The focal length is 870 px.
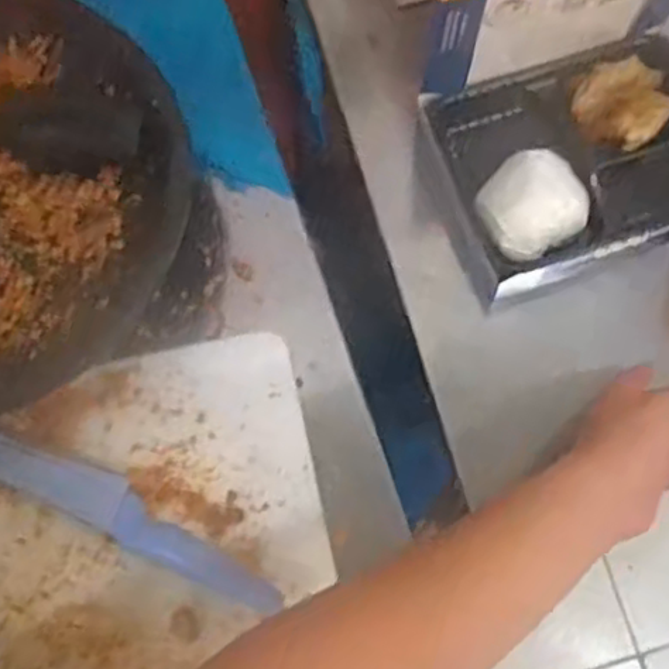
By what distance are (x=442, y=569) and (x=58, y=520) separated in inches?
11.62

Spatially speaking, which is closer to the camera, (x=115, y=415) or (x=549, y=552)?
(x=549, y=552)

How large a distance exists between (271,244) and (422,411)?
17.4 cm

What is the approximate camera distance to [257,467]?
620 mm

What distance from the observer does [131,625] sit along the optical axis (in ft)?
1.954

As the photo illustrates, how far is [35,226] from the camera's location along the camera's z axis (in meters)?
0.638

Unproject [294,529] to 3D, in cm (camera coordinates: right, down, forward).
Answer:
(-2.6, 13.4, 60.7)

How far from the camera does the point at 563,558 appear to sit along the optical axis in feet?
1.523

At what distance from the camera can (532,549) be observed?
0.456 m

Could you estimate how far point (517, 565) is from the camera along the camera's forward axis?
1.483 ft

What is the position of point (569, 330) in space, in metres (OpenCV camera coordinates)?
(0.182, -0.003, 0.662)

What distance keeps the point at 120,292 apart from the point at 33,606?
0.217 m

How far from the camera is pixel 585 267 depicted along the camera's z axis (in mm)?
660

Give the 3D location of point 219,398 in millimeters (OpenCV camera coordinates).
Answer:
(-81, 46, 636)

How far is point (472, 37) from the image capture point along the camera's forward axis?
610 mm

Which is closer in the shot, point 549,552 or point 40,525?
point 549,552

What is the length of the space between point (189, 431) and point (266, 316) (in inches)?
3.94

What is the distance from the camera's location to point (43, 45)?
0.679 metres

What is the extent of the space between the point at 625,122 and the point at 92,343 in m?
0.428

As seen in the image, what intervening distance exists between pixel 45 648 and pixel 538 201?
45.5cm
